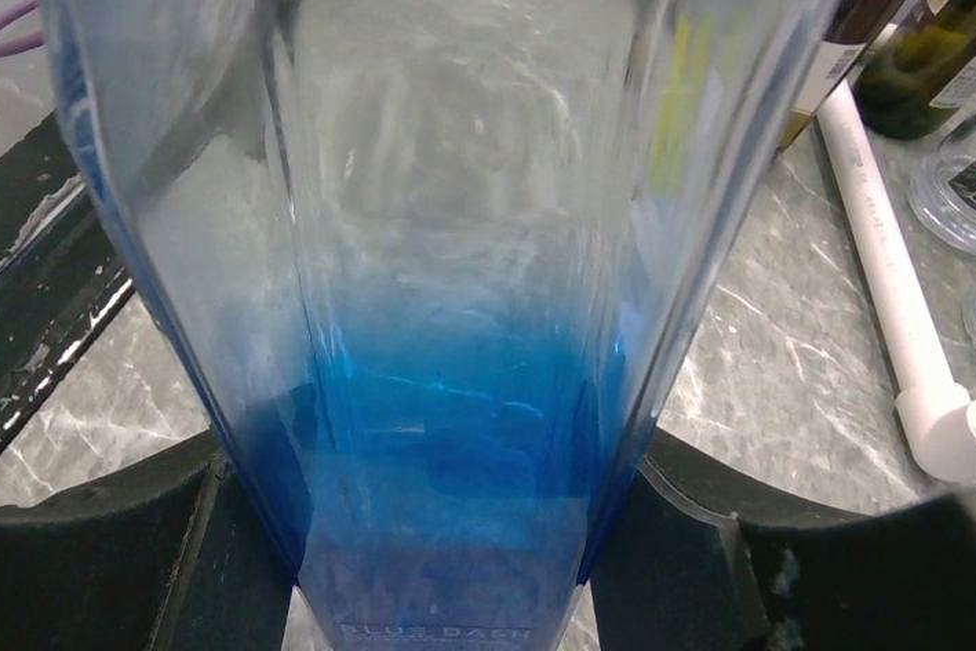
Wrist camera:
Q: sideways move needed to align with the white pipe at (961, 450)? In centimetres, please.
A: 25.4cm right.
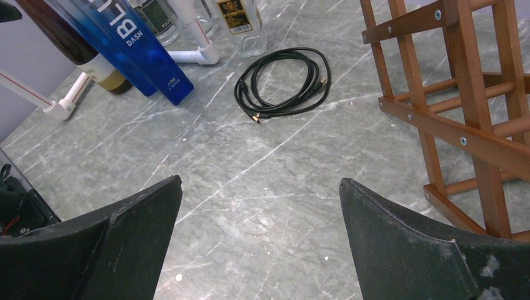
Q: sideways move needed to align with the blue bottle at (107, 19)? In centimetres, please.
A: 24.3cm left.
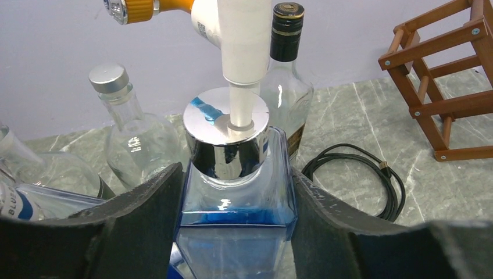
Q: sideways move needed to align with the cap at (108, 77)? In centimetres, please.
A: 12.2cm left.
